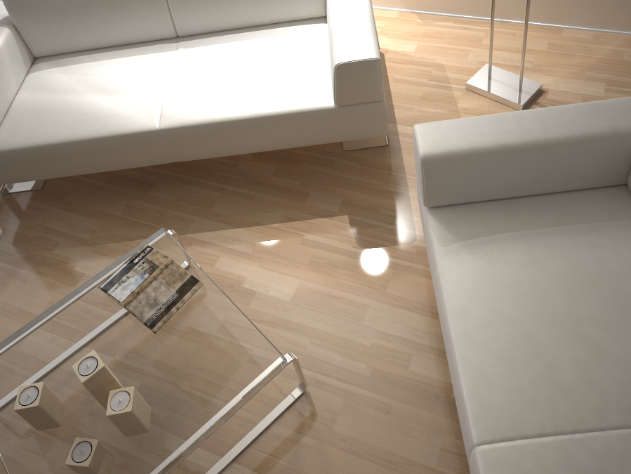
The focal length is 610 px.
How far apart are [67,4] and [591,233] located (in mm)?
2284

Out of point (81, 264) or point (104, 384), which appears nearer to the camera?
point (104, 384)

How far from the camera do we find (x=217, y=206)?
8.44 ft

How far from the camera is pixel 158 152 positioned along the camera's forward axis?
2.43 m

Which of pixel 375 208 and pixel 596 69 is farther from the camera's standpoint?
pixel 596 69

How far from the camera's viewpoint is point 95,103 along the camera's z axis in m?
2.47

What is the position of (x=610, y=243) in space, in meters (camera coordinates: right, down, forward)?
(0.82, 0.02, 1.72)

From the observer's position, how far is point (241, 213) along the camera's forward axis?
2.53 meters

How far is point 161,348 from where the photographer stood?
6.31 ft

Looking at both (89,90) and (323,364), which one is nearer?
(323,364)

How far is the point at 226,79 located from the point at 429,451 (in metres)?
1.52

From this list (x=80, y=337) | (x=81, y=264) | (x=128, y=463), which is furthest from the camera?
(x=81, y=264)

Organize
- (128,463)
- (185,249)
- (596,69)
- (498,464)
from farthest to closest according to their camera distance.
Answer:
(596,69), (185,249), (128,463), (498,464)

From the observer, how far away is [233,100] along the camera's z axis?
236cm

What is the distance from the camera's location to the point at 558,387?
59.8 inches

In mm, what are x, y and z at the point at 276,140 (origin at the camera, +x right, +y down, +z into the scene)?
(-153, -376, 2398)

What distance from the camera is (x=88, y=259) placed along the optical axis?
251 centimetres

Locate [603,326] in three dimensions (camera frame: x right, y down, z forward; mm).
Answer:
(716, 219, 1584)

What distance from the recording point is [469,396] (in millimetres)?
1560

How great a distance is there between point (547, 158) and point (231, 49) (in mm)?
1434

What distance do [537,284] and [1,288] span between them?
1.99 metres

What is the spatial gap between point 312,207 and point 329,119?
0.38 meters

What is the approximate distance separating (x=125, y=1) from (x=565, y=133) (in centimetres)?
191
